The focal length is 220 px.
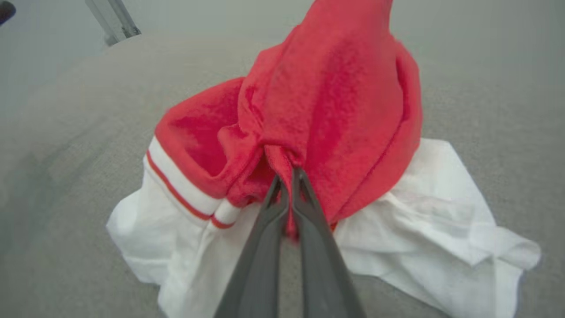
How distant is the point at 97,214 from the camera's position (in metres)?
0.185

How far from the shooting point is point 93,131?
0.256 meters

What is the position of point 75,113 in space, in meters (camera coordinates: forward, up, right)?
(0.289, 0.061, -0.285)

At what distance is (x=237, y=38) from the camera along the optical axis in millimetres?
394

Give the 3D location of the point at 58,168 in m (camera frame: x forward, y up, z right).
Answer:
(0.228, -0.012, -0.244)

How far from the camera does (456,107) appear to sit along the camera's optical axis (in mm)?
220

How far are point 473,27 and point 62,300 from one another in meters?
0.678

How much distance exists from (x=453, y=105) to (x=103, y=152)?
373 mm

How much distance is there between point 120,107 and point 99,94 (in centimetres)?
7.2

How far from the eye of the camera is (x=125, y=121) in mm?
259

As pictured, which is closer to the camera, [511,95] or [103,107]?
[511,95]

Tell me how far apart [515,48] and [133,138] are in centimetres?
63.5

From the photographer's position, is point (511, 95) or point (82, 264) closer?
point (82, 264)

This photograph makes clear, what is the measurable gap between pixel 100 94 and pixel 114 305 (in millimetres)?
298

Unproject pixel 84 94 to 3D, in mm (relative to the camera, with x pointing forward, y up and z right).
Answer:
(319, 96, -300)

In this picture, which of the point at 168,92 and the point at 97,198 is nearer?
the point at 97,198

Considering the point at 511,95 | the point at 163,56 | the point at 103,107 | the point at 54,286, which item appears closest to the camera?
the point at 54,286

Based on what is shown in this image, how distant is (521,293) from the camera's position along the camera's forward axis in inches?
4.54

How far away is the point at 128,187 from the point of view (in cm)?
19.7

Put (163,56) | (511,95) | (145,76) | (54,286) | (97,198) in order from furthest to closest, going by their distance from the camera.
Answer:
(163,56)
(145,76)
(511,95)
(97,198)
(54,286)

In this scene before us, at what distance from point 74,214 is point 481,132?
0.377m

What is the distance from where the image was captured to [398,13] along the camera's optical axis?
0.452 meters

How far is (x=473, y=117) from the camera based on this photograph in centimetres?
20.9
